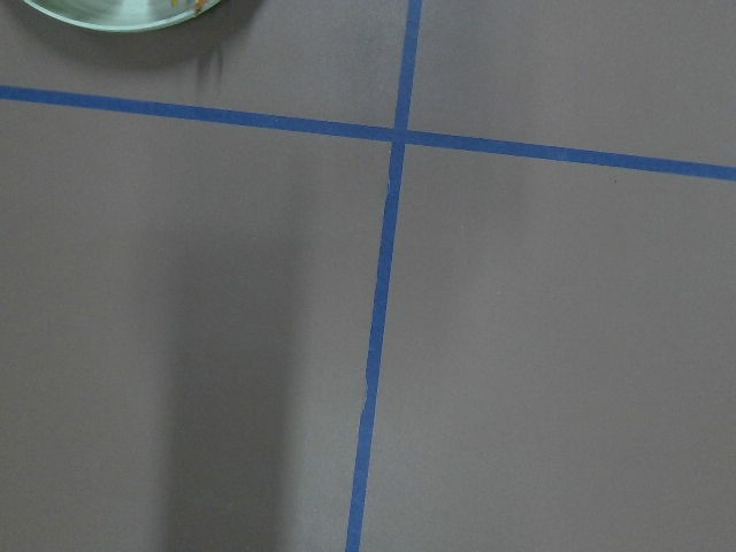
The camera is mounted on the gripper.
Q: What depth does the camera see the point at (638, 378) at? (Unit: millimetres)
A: 402
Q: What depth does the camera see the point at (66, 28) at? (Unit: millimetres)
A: 397
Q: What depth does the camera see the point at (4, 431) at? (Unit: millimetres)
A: 391
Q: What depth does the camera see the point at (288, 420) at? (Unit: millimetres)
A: 396
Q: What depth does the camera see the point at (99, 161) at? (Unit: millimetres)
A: 396
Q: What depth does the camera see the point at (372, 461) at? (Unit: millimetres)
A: 397
